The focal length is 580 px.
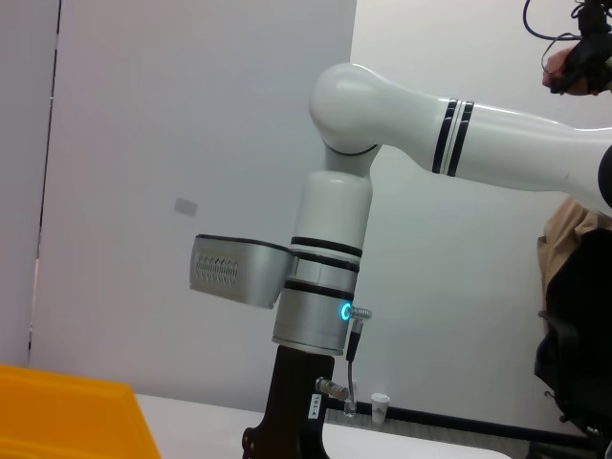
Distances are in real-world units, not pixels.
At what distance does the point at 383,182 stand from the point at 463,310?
0.667 metres

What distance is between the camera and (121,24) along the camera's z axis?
79.0 cm

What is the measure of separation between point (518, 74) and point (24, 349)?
2.141 meters

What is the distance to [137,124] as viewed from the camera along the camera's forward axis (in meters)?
0.800

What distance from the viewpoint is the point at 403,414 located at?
273.8 centimetres

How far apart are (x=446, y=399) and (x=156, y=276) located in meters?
2.139

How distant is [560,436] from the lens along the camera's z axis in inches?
104.82

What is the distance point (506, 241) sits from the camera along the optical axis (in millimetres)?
2526

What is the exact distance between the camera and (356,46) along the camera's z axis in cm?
238.4

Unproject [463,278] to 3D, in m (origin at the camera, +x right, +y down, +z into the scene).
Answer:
(0.718, 0.206, 2.560)

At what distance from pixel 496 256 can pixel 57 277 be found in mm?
2090

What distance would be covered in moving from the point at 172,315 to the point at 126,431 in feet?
1.106

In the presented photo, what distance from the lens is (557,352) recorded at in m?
2.158

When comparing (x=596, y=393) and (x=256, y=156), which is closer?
(x=256, y=156)

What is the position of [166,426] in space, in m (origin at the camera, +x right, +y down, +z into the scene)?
(-0.157, 0.231, 0.693)

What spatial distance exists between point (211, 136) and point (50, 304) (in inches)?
12.91

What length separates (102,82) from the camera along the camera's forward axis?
0.798 metres

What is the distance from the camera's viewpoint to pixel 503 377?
2606 mm

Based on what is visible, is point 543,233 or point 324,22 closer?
point 324,22

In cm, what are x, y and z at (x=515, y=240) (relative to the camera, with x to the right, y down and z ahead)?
(93.1, 3.8, 252.2)

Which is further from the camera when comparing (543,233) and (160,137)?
(543,233)

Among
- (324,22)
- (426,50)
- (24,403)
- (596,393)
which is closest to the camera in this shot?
(24,403)

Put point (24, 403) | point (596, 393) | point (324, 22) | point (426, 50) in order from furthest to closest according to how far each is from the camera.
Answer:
point (426, 50) → point (596, 393) → point (324, 22) → point (24, 403)
